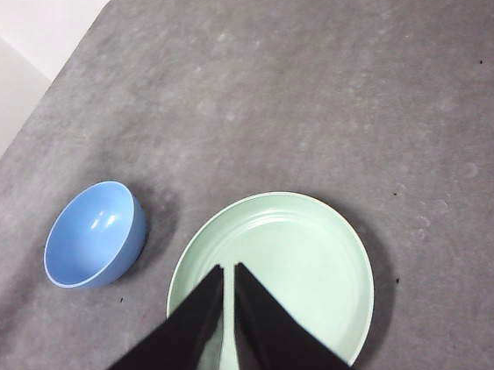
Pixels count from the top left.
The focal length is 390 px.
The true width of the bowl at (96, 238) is 130 millimeters.
